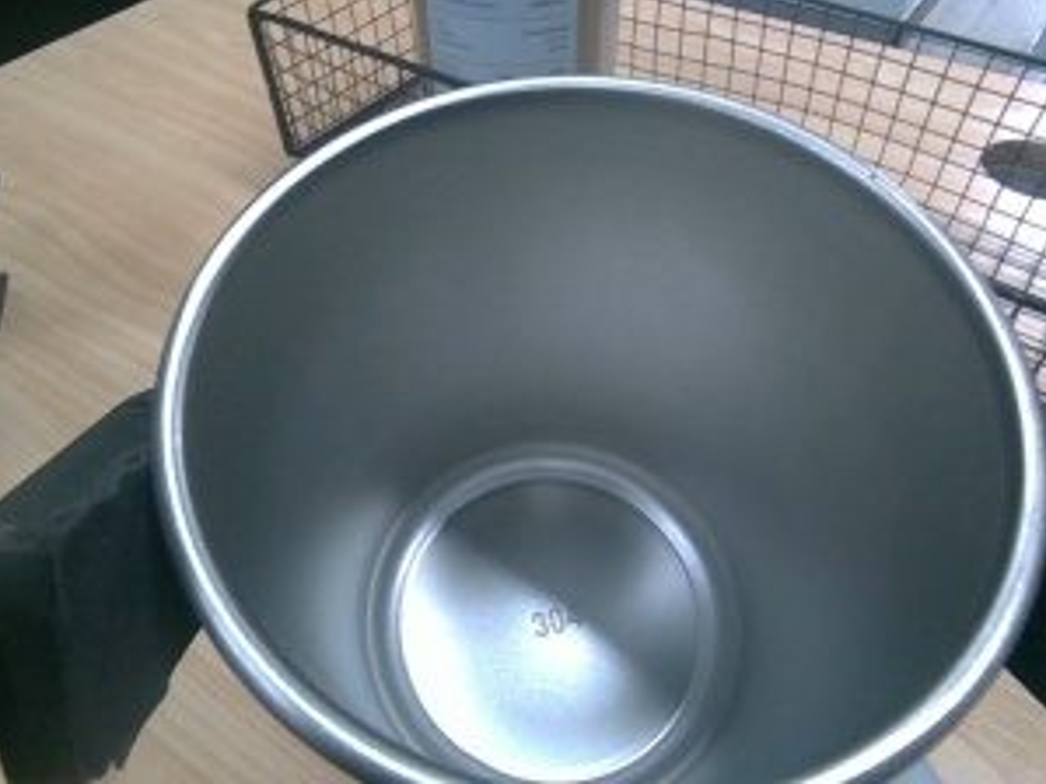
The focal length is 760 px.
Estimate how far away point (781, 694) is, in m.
0.09
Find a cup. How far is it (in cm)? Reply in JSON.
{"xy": [606, 449], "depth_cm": 12.1}
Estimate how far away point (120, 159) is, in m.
0.40
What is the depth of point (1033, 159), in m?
0.37
